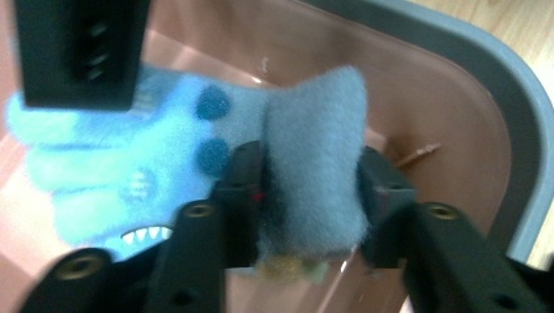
point (247, 29) z distance from camera (centimetres) = 13.9
point (162, 211) z distance from camera (centimetres) = 10.5
point (156, 167) z distance from camera (centimetres) = 10.3
point (45, 97) z distance from camera (centimetres) = 6.6
point (127, 121) z distance from camera (centimetres) = 9.8
